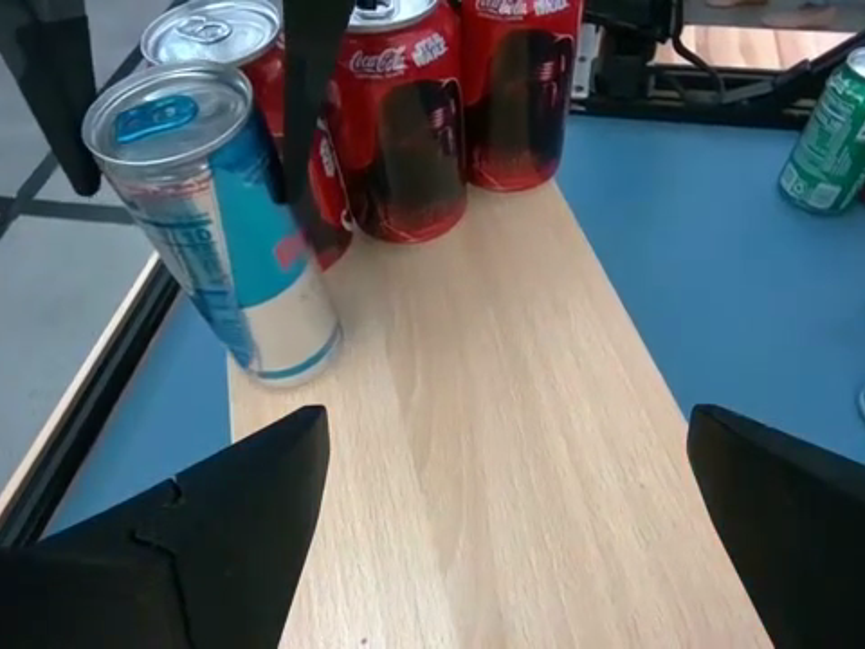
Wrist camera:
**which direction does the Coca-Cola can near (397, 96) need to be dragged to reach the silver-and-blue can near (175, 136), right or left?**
left

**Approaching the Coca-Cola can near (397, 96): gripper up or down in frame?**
up

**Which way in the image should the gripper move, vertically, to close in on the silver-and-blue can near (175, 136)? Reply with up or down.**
up

